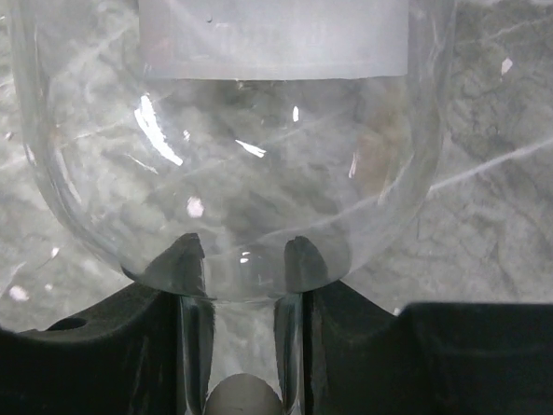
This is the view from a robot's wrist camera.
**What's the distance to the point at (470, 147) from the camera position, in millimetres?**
Depth: 160 millimetres.

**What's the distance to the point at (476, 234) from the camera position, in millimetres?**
Depth: 170 millimetres.

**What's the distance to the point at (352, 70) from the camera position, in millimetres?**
Depth: 151 millimetres.

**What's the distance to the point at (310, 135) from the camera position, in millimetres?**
Depth: 159 millimetres.

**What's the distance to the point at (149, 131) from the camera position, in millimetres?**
Depth: 160 millimetres.

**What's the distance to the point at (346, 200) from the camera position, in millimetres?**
Depth: 166 millimetres.

